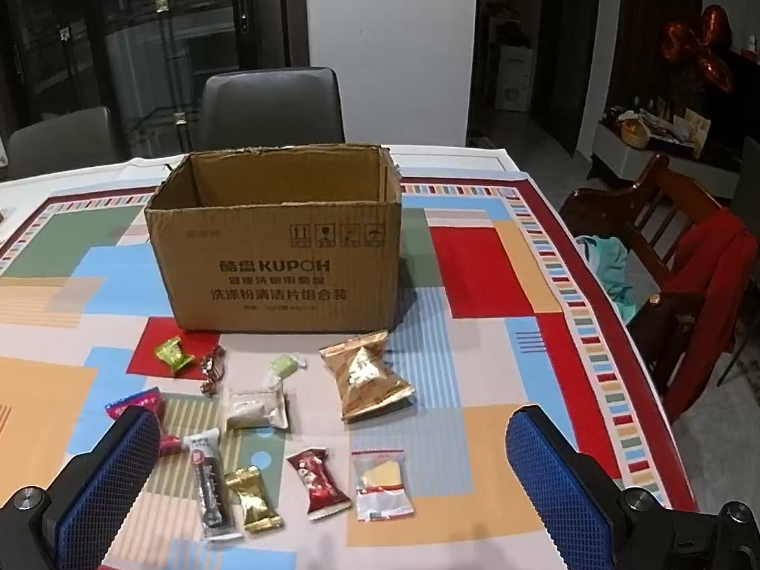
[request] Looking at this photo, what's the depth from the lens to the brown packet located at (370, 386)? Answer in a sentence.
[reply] It's about 35.8 cm away.
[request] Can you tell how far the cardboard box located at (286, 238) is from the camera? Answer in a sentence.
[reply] I'd say 36.5 cm.
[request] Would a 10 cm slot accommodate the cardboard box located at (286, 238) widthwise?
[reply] No
